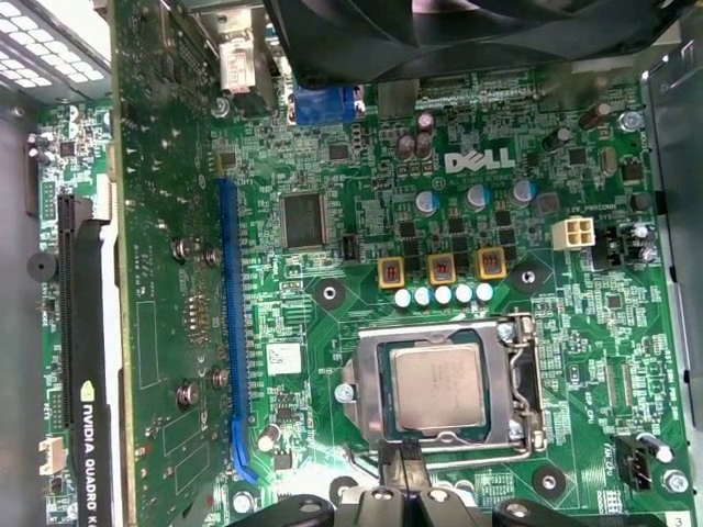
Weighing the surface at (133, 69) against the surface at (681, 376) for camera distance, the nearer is the surface at (133, 69).
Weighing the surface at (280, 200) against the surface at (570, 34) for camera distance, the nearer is the surface at (570, 34).
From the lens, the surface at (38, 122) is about 17.8 cm away.
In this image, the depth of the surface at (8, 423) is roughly 16.7 cm.
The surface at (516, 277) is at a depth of 16.3 cm.
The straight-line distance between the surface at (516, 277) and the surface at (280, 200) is 9.5 cm.
